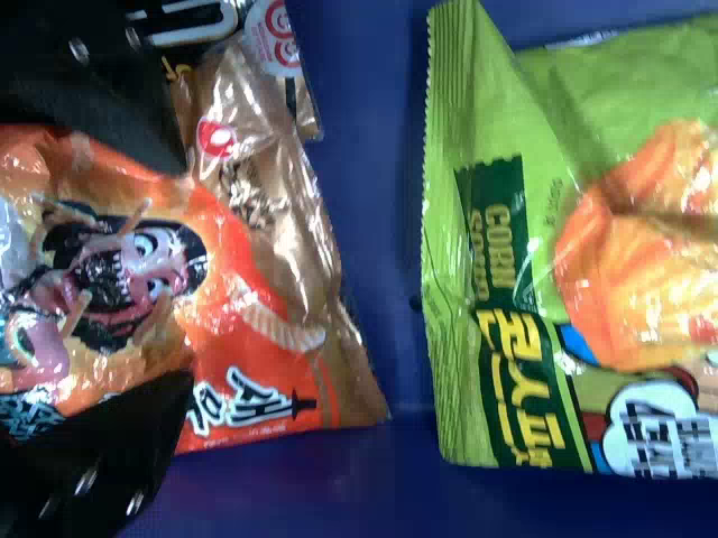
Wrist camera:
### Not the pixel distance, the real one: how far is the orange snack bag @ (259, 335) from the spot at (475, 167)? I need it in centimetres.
about 10.2 centimetres

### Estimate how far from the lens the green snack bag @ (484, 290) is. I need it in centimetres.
about 14.1 centimetres

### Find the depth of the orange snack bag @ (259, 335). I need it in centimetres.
about 17.4 centimetres

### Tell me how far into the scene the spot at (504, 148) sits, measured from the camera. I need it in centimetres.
about 12.7 centimetres

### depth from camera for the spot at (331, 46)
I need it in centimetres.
about 16.1 centimetres

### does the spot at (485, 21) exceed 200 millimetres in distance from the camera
no

